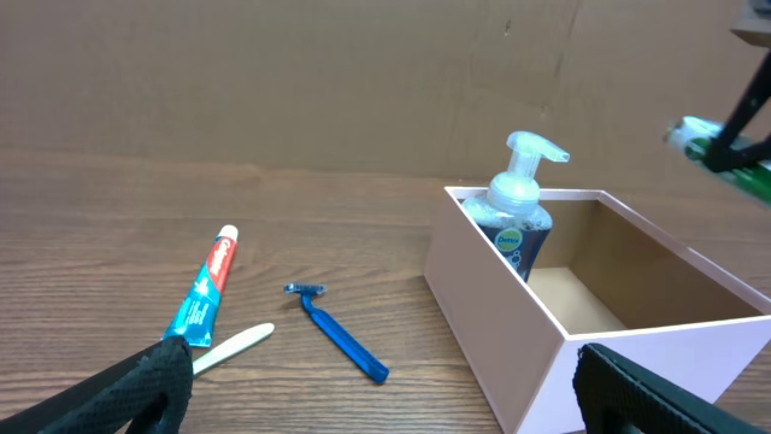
Question: how far to the blue razor from the fingertips
(in mm) Format: JSON
Answer: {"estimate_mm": 268}

Question: Sideways adjustment for the small blue spray bottle, in mm? Format: JSON Use signs: + is right.
Answer: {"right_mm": 100}

Question: Does reaching the toothpaste tube located at [190, 326] mean moving the hand left or right? Format: JSON
Answer: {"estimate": "left"}

